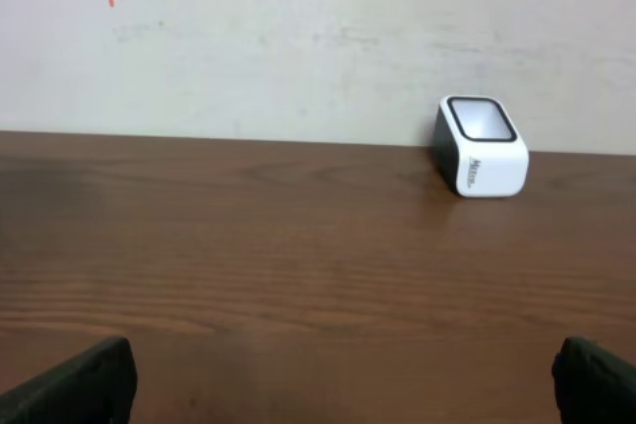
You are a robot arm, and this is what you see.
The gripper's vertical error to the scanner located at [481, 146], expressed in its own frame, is 78 millimetres down.
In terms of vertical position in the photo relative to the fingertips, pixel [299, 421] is further down.
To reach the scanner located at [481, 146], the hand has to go right.
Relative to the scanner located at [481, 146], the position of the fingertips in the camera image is lower.
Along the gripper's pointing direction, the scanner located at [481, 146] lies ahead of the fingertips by 394 millimetres.
